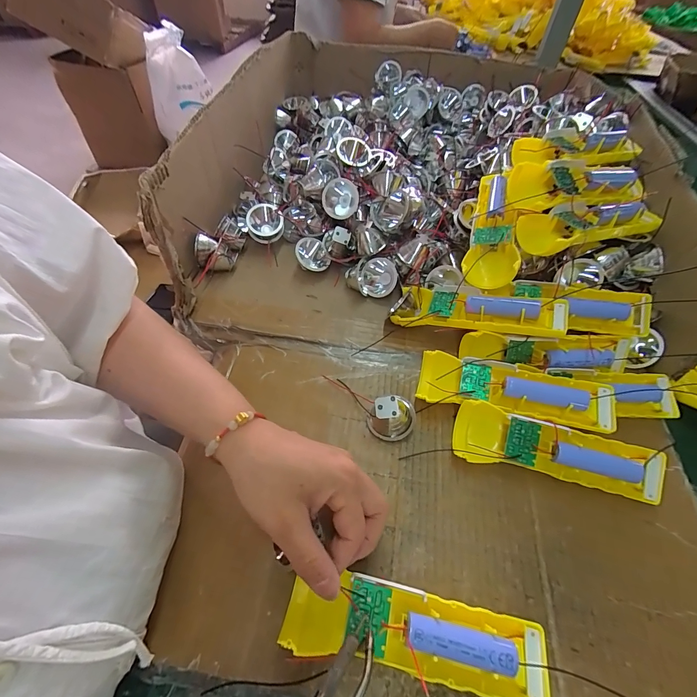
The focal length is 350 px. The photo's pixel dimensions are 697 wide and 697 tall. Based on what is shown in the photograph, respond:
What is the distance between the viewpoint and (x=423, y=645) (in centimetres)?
20.1

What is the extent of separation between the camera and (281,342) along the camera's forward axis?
36.8 cm

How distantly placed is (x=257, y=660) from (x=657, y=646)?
0.833ft

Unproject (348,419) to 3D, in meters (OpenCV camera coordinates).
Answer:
(0.000, 0.067, 0.323)

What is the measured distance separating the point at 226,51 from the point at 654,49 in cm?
214.8

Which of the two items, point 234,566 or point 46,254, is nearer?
point 46,254

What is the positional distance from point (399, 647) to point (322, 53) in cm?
72.9

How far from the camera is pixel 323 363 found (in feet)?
1.182

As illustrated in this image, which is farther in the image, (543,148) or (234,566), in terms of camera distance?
(543,148)

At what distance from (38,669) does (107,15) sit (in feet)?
4.506

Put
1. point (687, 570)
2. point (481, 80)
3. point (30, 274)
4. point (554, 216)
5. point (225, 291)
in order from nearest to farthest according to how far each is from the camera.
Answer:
point (30, 274)
point (687, 570)
point (554, 216)
point (225, 291)
point (481, 80)

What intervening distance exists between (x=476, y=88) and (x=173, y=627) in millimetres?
740

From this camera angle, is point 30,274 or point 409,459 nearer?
point 30,274

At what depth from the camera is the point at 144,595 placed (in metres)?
0.204

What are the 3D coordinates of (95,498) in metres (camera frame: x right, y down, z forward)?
(-0.135, 0.080, 0.185)

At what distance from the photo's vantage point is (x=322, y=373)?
353 mm

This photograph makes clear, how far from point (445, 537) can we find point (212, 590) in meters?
0.172

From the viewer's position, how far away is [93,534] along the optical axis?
0.176 m

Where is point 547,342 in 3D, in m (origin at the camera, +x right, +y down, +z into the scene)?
(0.186, -0.005, 0.324)

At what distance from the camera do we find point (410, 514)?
27.4 centimetres

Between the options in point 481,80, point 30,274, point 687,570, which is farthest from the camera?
point 481,80

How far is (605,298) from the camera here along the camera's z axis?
31.8 cm

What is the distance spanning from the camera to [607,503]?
10.78 inches
